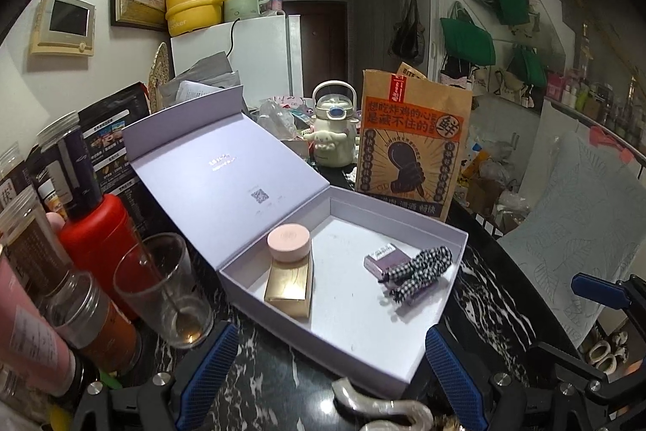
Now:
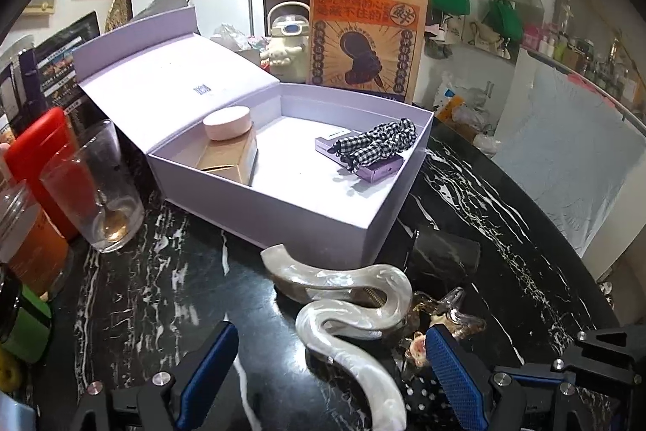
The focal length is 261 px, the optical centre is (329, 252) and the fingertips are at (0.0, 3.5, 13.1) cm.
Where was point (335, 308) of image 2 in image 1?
[383, 428]
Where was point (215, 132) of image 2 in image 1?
[278, 255]
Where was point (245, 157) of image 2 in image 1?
[307, 287]
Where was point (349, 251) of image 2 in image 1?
[394, 389]
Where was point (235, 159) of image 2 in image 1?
[300, 293]
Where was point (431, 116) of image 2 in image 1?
[466, 239]
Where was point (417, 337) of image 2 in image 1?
out of view
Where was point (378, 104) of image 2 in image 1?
[420, 220]
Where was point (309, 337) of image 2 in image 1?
out of view
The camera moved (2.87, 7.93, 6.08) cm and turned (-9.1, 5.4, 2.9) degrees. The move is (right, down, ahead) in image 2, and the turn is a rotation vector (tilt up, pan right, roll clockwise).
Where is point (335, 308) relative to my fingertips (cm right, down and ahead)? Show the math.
Same point in image 1: (383, 428)
Lens distortion: too large to triangulate
Depth ~ 12.9 cm
Right of the camera = (x - centre x) * depth / focal length = (335 - 329) * 12.9 / 261 = 0.3 cm
Down from the camera = (y - centre y) * depth / focal length = (308 - 252) * 12.9 / 261 = 2.8 cm
From the fingertips = (right, down, depth) - fingertips = (0.3, 2.8, 12.9) - (0.0, 3.5, 13.1) = (0.3, -0.7, -0.2) cm
Between the fingers? yes
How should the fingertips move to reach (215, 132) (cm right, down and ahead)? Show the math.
Same point in image 1: (278, 255)
Lens distortion: too large to triangulate
Depth ~ 21.6 cm
Right of the camera ~ -11.1 cm
Down from the camera ~ -11.6 cm
From the fingertips = (right, down, depth) - fingertips = (-11.1, -11.6, 21.6) - (0.0, 3.5, 13.1) = (-11.1, -15.1, 8.5) cm
Between the fingers? no
